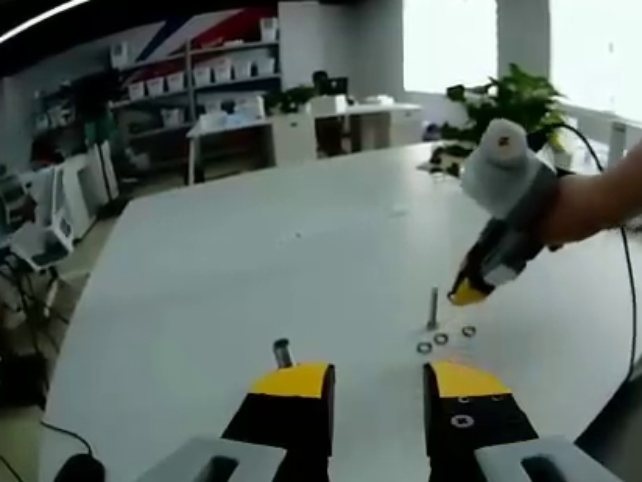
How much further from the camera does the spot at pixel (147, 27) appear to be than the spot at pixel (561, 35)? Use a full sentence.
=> The camera's distance to the spot at pixel (147, 27) is greater than its distance to the spot at pixel (561, 35) by 2.64 meters.
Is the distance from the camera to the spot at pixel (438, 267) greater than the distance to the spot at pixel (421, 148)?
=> No.
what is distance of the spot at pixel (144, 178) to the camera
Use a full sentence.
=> In this image, the depth of the spot at pixel (144, 178) is roughly 4.58 meters.
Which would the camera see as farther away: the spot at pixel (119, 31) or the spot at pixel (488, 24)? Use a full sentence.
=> When the spot at pixel (119, 31) and the spot at pixel (488, 24) are compared by camera distance, the farther is the spot at pixel (119, 31).
